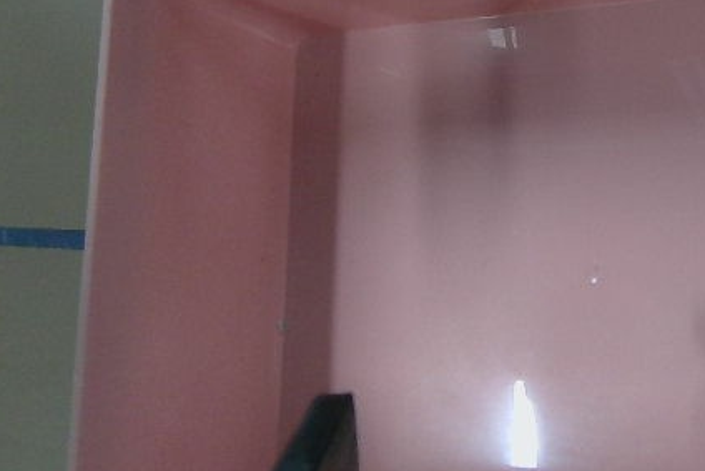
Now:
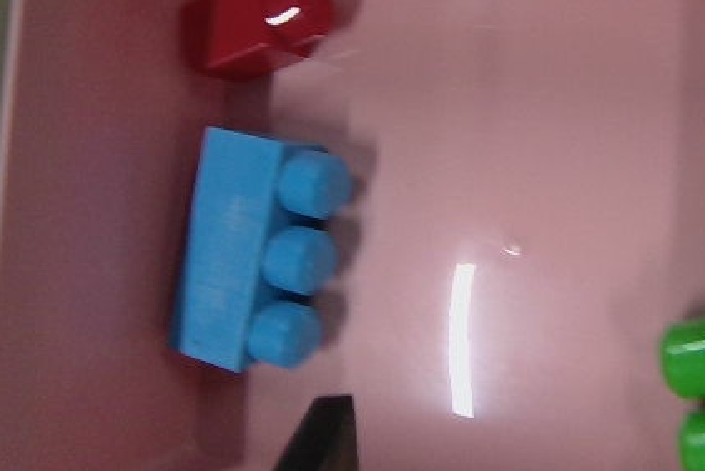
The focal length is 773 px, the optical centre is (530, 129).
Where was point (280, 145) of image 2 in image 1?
moved
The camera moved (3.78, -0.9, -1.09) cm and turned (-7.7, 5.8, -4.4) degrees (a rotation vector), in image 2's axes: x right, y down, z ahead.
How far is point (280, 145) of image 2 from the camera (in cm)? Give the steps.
In image 1: it moved, so can't triangulate
Estimated depth: about 33.5 cm
